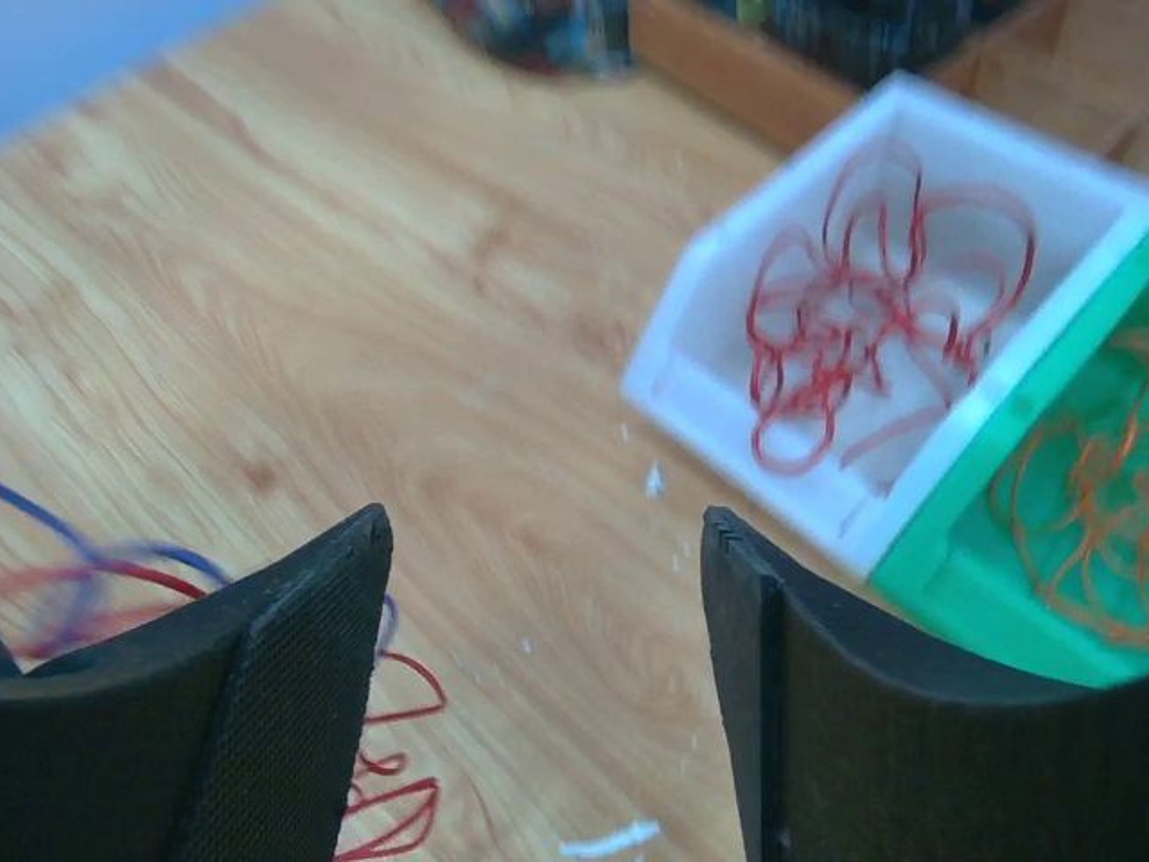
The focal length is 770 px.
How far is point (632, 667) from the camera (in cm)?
28.8
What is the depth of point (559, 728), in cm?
27.7
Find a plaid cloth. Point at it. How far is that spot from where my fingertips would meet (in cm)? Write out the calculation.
Where the fingertips would meet: pixel (547, 528), depth ≈ 14.9 cm
Plaid cloth: pixel (550, 36), depth ≈ 48.1 cm
Forward = object depth − fingertip depth = 48.1 − 14.9 = 33.2 cm
Right of the fingertips ≈ -1.2 cm
Down from the fingertips ≈ -26.4 cm
Total distance = √(forward² + right² + down²) = √(33.2² + (-1.2)² + (-26.4)²) = 42.4 cm
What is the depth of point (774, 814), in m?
0.10
